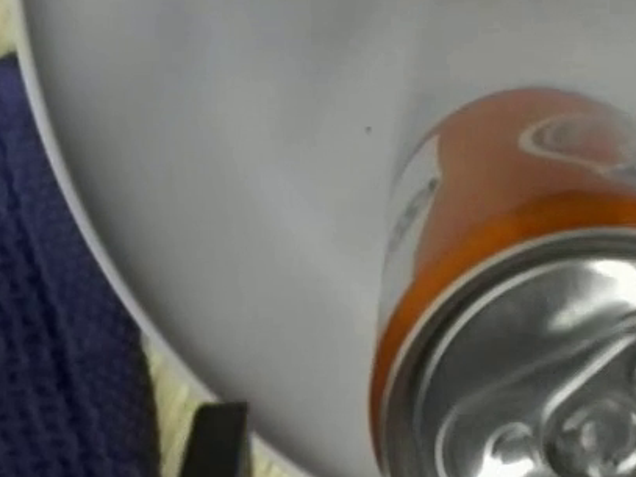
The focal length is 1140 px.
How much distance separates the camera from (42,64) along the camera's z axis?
0.23m

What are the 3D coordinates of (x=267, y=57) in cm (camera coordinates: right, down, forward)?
(-1.0, -3.6, 23.4)

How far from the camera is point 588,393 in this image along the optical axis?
5.47 inches

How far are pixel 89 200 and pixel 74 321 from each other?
2.9 cm

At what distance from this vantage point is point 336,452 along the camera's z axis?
0.24m

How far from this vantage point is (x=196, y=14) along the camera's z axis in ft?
0.76

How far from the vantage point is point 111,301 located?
24.5 centimetres

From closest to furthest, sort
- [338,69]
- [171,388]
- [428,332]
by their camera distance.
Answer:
1. [428,332]
2. [338,69]
3. [171,388]

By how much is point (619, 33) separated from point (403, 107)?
0.04m

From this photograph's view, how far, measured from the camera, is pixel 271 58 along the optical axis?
234mm

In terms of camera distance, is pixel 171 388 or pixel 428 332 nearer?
pixel 428 332

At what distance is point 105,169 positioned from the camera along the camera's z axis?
23.2 cm

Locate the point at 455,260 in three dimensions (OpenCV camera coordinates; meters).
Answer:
(0.017, 0.003, 0.141)

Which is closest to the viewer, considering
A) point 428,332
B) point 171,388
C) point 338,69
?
point 428,332

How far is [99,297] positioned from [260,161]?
45 mm

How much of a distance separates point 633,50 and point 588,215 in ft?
0.34

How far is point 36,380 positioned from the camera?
0.24 metres

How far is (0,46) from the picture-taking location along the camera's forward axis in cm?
24.0

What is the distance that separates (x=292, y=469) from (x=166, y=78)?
3.34 inches

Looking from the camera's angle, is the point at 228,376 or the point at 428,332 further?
the point at 228,376

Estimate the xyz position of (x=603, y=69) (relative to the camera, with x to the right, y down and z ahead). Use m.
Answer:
(0.058, -0.034, 0.231)
